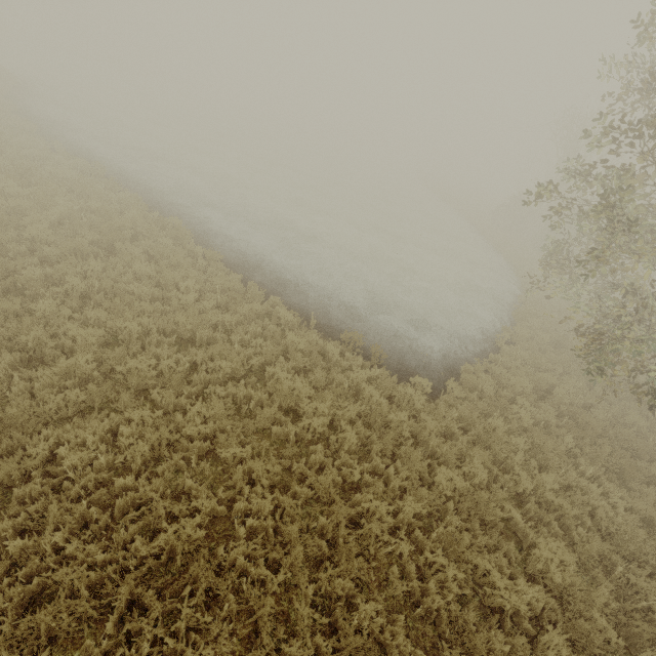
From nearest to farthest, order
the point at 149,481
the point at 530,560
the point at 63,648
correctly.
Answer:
the point at 63,648 → the point at 149,481 → the point at 530,560

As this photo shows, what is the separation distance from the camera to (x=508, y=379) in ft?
32.8

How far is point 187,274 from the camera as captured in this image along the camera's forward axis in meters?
9.55

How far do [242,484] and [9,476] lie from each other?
3024 mm

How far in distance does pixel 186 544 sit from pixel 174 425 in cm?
226

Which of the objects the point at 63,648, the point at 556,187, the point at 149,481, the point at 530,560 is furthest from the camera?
the point at 556,187

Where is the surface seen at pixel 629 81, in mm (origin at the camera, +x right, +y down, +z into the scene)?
(7370, -6018, 8008)

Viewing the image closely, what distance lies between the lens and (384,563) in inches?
199

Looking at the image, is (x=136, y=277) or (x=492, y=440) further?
(x=136, y=277)

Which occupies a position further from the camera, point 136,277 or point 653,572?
point 136,277

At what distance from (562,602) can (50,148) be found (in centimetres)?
2359

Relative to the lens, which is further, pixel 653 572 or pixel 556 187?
pixel 556 187

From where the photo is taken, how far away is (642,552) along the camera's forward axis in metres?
6.07

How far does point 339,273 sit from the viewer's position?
13.8m

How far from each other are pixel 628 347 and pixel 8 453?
11385mm

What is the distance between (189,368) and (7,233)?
6.23 meters

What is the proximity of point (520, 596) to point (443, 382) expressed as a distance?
5.06 meters

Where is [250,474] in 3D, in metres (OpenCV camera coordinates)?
(-1.28, 2.42, 5.45)

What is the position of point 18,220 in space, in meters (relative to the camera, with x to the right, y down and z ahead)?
(-8.61, -2.98, 9.14)

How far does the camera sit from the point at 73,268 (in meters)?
7.87

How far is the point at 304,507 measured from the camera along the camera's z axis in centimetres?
538
